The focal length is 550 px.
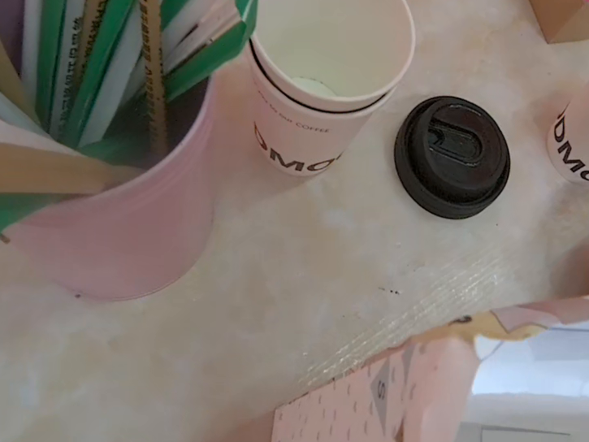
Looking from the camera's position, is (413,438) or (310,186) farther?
(310,186)

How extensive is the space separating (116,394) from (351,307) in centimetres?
14.4

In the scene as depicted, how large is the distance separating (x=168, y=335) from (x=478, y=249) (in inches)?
8.59

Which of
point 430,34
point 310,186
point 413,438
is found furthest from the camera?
point 430,34

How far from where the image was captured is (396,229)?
389mm

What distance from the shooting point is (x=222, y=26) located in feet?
0.677

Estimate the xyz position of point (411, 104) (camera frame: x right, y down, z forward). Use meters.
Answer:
(0.094, -0.087, 0.420)

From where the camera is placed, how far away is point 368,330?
14.40 inches

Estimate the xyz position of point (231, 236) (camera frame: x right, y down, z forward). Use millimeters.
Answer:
(-37, 9, 374)

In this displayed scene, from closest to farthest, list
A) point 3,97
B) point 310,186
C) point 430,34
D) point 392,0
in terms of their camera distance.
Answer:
point 3,97 < point 392,0 < point 310,186 < point 430,34

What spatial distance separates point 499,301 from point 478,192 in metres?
0.078

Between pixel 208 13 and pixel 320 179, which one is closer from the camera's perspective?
pixel 208 13

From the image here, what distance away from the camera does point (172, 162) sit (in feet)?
0.725

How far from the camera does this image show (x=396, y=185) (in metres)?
0.399

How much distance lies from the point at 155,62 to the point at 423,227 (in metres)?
0.226

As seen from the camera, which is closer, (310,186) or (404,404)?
(404,404)

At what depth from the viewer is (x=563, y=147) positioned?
40.1 cm

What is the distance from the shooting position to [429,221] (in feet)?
1.294

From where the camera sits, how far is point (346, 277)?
0.375 metres

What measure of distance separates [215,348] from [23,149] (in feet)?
0.672

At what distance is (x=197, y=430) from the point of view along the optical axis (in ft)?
1.111

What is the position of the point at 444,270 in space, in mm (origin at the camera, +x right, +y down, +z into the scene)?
(111, 34, 385)

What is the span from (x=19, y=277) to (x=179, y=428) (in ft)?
0.397
